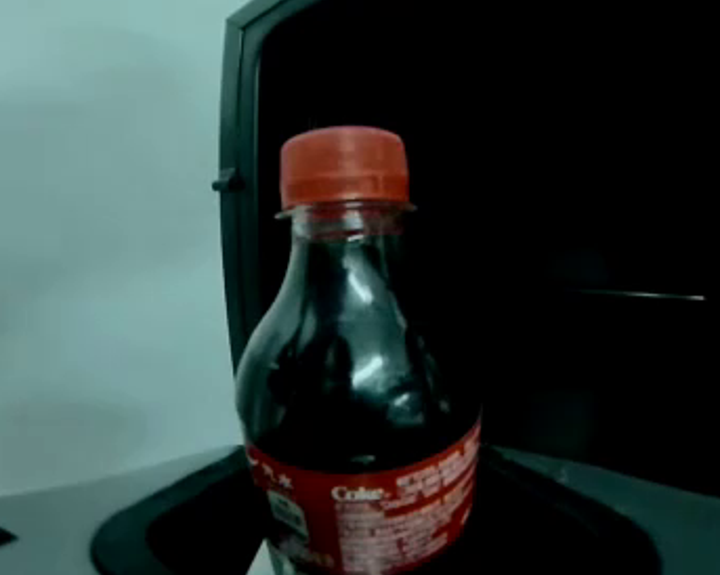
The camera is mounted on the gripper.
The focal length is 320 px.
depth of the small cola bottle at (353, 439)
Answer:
The camera is 2.2 in from the small cola bottle at (353, 439).
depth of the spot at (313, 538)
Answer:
The camera is 2.4 in from the spot at (313, 538).
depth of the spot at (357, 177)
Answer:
The camera is 2.6 in from the spot at (357, 177).
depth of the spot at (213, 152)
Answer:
The camera is 18.6 in from the spot at (213, 152).
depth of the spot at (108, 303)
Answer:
The camera is 14.0 in from the spot at (108, 303).
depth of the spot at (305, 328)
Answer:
The camera is 2.6 in from the spot at (305, 328).
